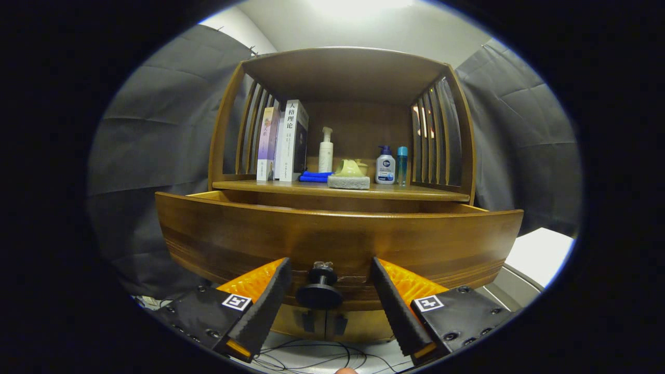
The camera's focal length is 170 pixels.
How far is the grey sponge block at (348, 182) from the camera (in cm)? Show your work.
Real span ≈ 7.2 cm
Opposite edges: (327, 181), (369, 183)
Apparent span = √((369 − 327)² + (183 − 181)²) = 42 px
Depth = focal length × real span / apparent span = 170 × 7.2 / 42 = 29.1 cm
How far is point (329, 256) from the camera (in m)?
0.145
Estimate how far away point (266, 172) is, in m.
0.419
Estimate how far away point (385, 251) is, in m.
0.144
